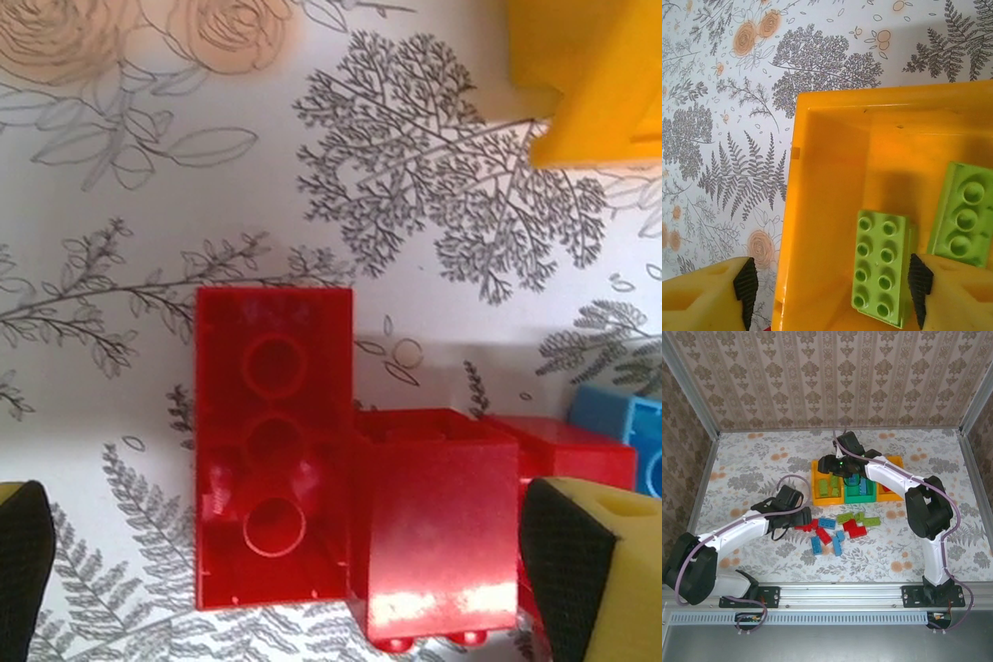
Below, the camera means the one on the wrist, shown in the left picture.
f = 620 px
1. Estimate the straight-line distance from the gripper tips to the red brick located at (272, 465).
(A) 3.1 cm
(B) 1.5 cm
(A)
